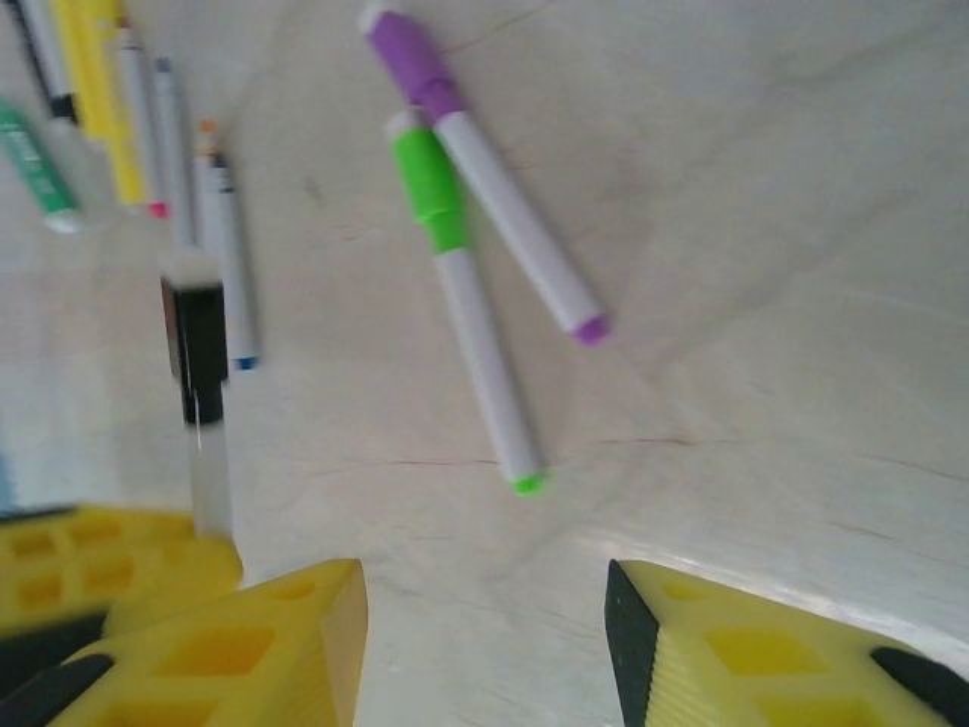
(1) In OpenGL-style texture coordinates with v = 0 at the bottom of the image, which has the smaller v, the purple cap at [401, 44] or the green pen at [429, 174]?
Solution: the green pen
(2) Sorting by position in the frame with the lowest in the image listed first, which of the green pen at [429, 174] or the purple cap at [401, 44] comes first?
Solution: the green pen
